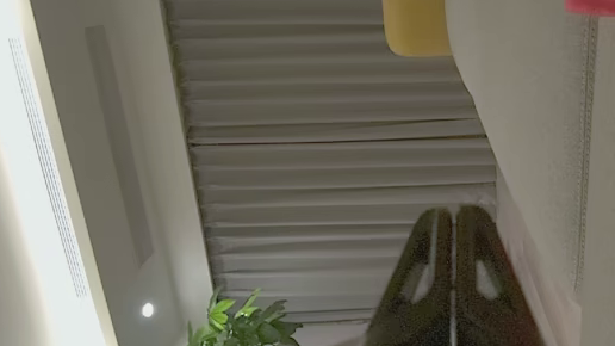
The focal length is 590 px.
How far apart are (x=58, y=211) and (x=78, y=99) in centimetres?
60.4

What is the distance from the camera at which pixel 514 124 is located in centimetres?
75.8

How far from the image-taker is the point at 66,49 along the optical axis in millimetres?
3404

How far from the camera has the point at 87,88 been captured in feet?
11.747

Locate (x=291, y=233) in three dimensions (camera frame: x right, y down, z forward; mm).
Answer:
(-97, 415, 4188)

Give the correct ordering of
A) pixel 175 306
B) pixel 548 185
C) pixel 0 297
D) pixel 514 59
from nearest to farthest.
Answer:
pixel 548 185 → pixel 514 59 → pixel 0 297 → pixel 175 306

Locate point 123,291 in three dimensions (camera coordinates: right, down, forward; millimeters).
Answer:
(-1072, 715, 3866)

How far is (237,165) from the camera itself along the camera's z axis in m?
4.097

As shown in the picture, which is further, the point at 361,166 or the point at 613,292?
the point at 361,166

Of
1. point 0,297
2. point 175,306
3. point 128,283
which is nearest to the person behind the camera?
point 0,297

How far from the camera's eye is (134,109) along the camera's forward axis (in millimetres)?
4020

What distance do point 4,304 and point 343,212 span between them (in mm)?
1928

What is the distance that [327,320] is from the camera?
4357mm

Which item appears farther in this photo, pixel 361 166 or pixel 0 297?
pixel 361 166

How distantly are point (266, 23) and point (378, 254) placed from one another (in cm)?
168.8

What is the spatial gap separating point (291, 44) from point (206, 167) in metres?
1.006

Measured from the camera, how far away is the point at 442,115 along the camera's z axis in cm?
373.1

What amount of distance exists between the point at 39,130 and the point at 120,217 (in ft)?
2.704

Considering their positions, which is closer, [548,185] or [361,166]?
[548,185]

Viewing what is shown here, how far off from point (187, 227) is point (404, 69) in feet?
5.940

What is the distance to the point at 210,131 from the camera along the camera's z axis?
405.4cm

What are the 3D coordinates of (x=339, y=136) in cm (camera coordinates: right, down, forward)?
(21.1, -23.7, 390.1)

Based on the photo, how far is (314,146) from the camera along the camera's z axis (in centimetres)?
395.5
